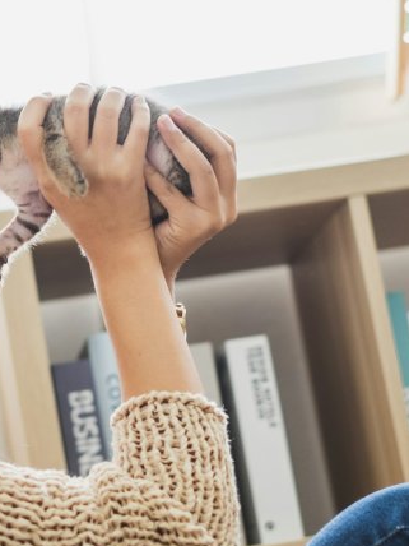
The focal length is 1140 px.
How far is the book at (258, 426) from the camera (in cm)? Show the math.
Endpoints: (242, 336), (279, 544)
True span ≈ 26.3 cm
Span in pixels = sqrt((279 - 242)^2 + (544 - 336)^2) = 211 px
Distance from the camera = focal length * true span / span in pixels = 1140 * 26.3 / 211 = 142.1 cm
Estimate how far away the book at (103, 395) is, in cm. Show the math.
Endpoints: (90, 335), (112, 454)
True span ≈ 15.0 cm
Span in pixels = sqrt((112 - 90)^2 + (454 - 335)^2) = 121 px
Distance from the camera = focal length * true span / span in pixels = 1140 * 15.0 / 121 = 141.3 cm
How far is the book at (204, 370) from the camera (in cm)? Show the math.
Endpoints: (205, 341), (217, 405)
True span ≈ 8.3 cm
Span in pixels = sqrt((217 - 205)^2 + (405 - 341)^2) = 65 px
Distance from the camera = focal length * true span / span in pixels = 1140 * 8.3 / 65 = 145.6 cm
